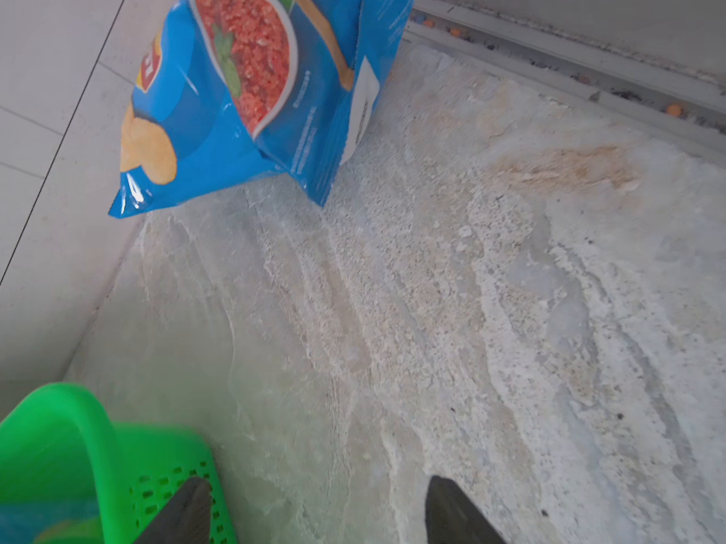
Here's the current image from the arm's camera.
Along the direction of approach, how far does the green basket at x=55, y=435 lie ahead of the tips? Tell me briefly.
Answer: Looks like 0.101 m.
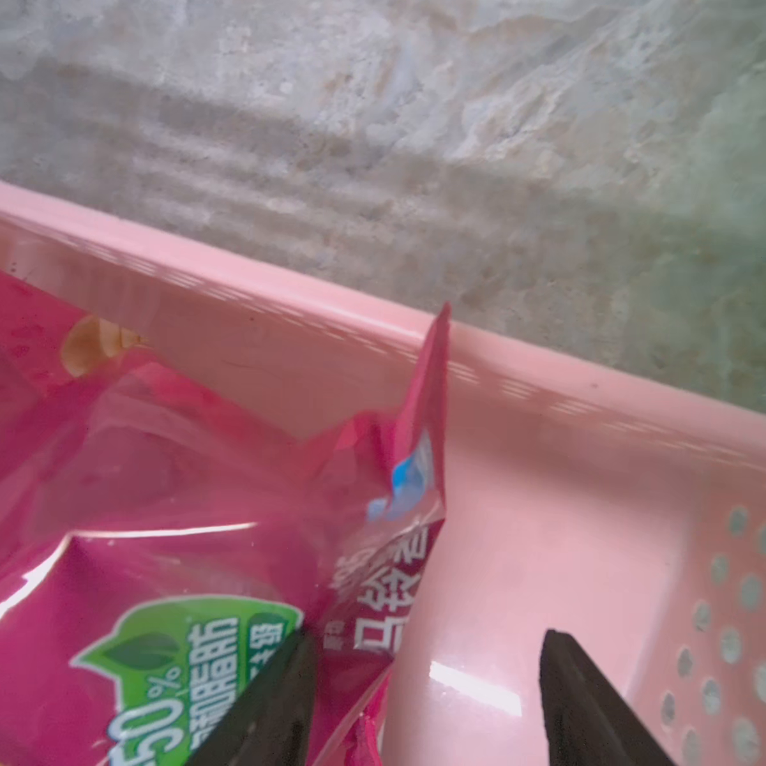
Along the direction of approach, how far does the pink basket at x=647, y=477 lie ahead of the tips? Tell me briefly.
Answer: Looks like 0.066 m.
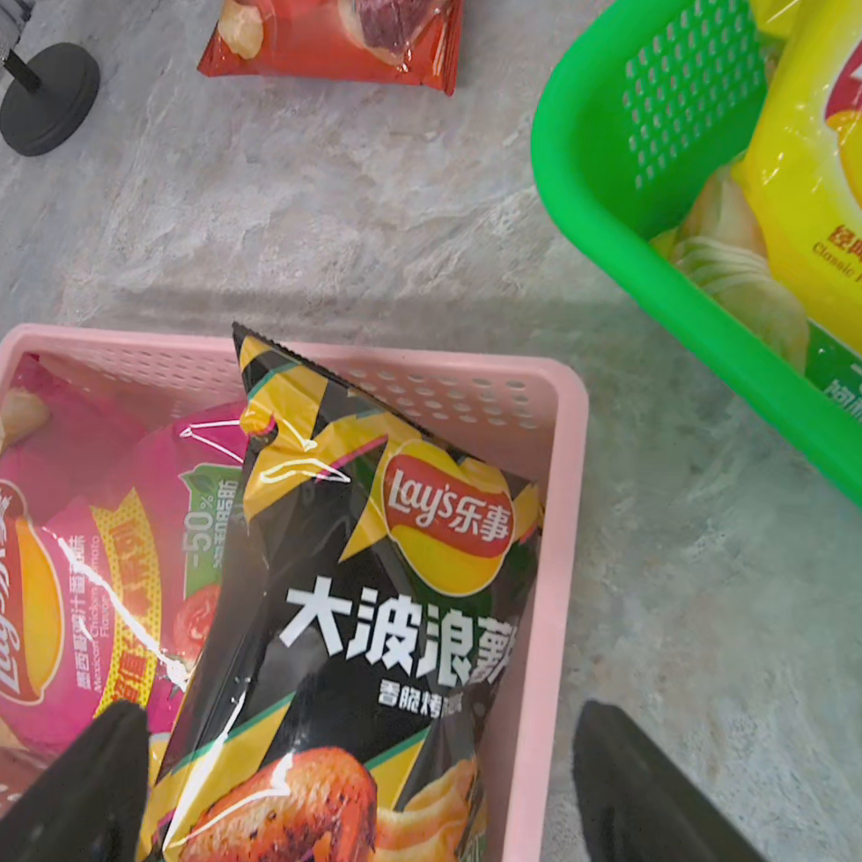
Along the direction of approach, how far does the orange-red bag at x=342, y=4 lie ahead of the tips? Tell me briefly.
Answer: Looks like 0.379 m.
